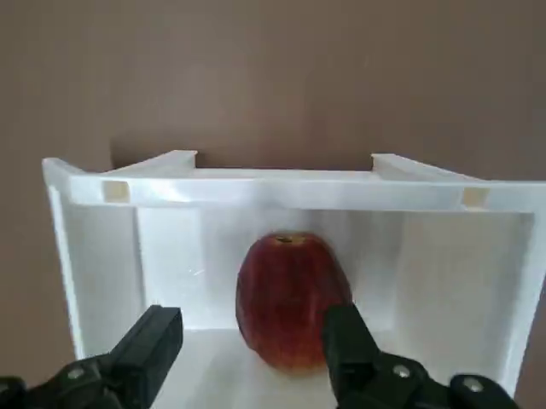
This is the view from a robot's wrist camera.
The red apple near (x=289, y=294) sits 19 centimetres from the camera.
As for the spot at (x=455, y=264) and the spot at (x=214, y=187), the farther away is the spot at (x=455, y=264).
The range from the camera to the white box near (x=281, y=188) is 12 centimetres.
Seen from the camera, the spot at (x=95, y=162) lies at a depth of 23 centimetres.
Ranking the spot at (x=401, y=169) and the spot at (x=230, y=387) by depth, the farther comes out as the spot at (x=230, y=387).
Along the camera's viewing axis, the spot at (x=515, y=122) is 22 centimetres out.
